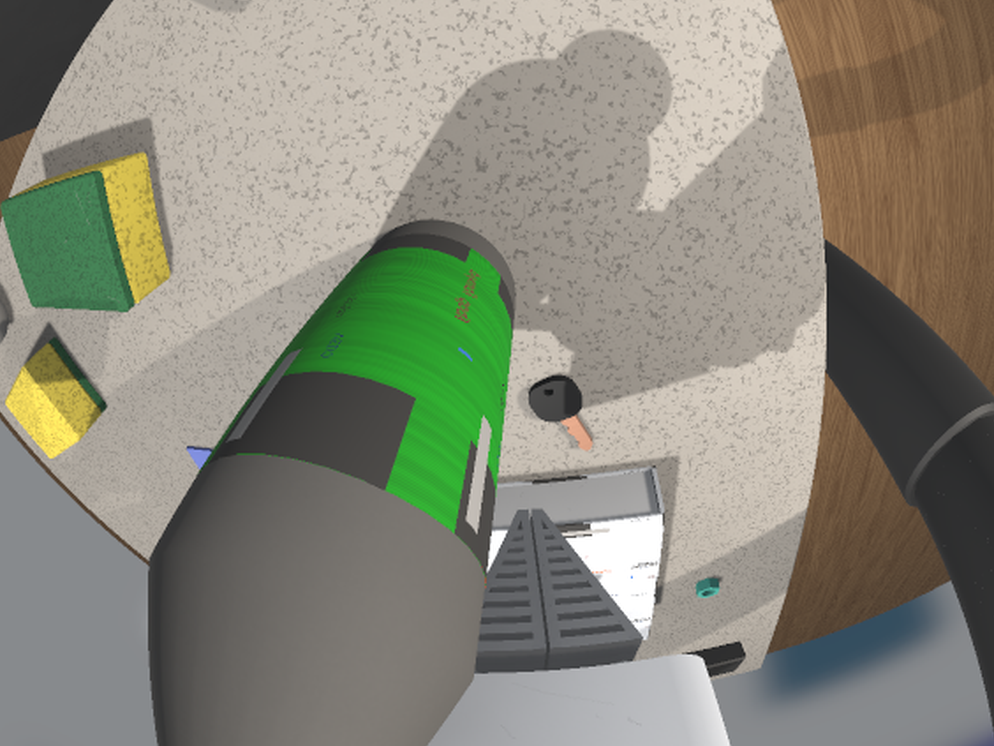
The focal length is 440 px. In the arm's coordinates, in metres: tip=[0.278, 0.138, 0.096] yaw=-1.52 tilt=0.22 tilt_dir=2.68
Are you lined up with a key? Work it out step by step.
Key: at (561, 406)
Spot straight below the gripper: (533, 421)
Offset right in the picture ≈ 0.012 m
Offset up in the picture ≈ 0.012 m
Picture right, in the arm's axes = (cos(yaw), sin(yaw)) = (cos(-1.52), sin(-1.52)) = (0.051, -0.999)
Picture up, in the arm's axes = (-sin(yaw), cos(yaw)) = (0.999, 0.051)
Move = offset right × picture right + offset up × picture up = 0.012 × (0.051, -0.999) + 0.012 × (0.999, 0.051) = (0.013, -0.011) m
Goal = tip + move = (0.278, 0.138) + (0.013, -0.011) = (0.291, 0.127) m
Distance to move = √(0.013² + (-0.011)²) = 0.017 m
Lined up (within 0.02 m)? 0.017 < 0.02, so yes
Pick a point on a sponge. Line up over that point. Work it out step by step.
Sponge: at (89, 237)
Spot straight below the gripper: (533, 421)
Offset right in the picture ≈ -0.164 m
Offset up in the picture ≈ 0.111 m
Picture right, in the arm's axes = (cos(yaw), sin(yaw)) = (cos(-1.52), sin(-1.52)) = (0.051, -0.999)
Picture up, in the arm's axes = (-sin(yaw), cos(yaw)) = (0.999, 0.051)
Move = offset right × picture right + offset up × picture up = -0.164 × (0.051, -0.999) + 0.111 × (0.999, 0.051) = (0.103, 0.169) m
Goal = tip + move = (0.278, 0.138) + (0.103, 0.169) = (0.381, 0.307) m
Distance to move = √(0.103² + 0.169²) = 0.198 m
Lined up before the move (within 0.02 m)? 0.198 ≥ 0.02, so no
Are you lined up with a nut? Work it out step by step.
Nut: at (707, 588)
Spot straight below the gripper: (533, 421)
Offset right in the picture ≈ 0.132 m
Offset up in the picture ≈ -0.150 m
Picture right, in the arm's axes = (cos(yaw), sin(yaw)) = (cos(-1.52), sin(-1.52)) = (0.051, -0.999)
Picture up, in the arm's axes = (-sin(yaw), cos(yaw)) = (0.999, 0.051)
Move = offset right × picture right + offset up × picture up = 0.132 × (0.051, -0.999) + (-0.150) × (0.999, 0.051) = (-0.143, -0.140) m
Goal = tip + move = (0.278, 0.138) + (-0.143, -0.140) = (0.135, -0.002) m
Distance to move = √((-0.143)² + (-0.140)²) = 0.200 m
Lined up (within 0.02 m)? 0.200 ≥ 0.02, so no
